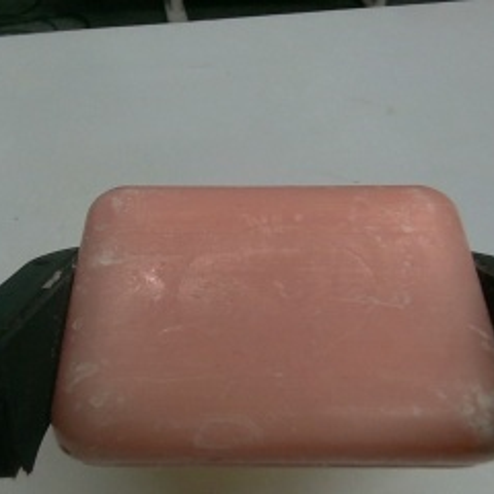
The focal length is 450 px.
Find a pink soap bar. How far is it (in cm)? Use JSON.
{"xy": [280, 342], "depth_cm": 7.3}
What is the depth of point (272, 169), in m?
0.259
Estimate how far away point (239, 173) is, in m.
0.256
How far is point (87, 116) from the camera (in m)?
0.276
